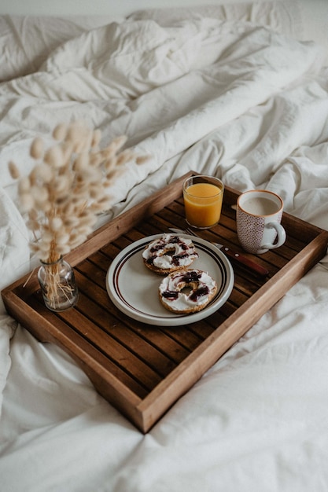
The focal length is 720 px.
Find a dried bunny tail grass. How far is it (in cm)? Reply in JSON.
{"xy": [70, 187], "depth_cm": 106.6}
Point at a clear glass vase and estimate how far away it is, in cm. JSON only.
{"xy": [58, 285], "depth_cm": 120.8}
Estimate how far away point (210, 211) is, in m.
1.378
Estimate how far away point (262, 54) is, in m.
1.803
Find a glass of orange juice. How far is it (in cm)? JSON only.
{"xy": [203, 200], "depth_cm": 136.3}
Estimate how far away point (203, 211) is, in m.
1.374
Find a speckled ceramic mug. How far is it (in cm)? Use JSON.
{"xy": [259, 221], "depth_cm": 128.5}
